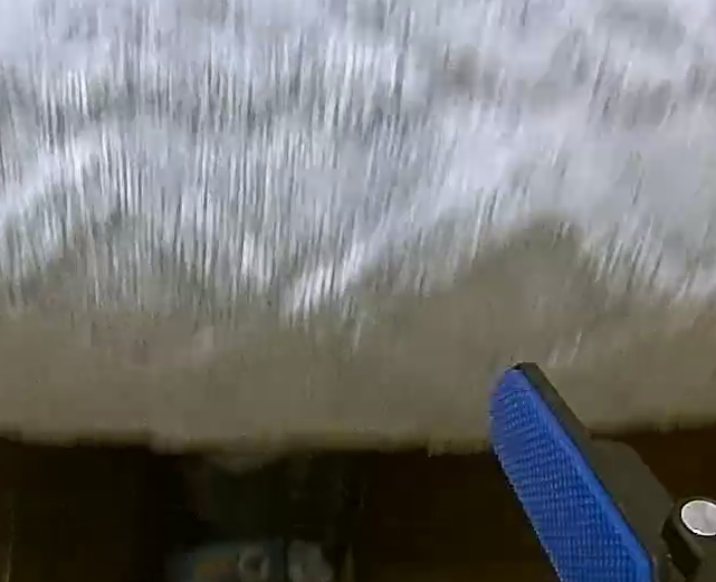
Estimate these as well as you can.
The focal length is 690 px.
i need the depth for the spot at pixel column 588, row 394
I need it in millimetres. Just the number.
203

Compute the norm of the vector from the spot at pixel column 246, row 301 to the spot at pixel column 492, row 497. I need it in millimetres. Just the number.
431

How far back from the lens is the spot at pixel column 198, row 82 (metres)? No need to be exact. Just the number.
0.14

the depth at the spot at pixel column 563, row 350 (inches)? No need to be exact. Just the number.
7

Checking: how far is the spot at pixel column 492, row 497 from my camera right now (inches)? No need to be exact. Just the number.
21

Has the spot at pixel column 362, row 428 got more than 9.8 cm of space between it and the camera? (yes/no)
yes

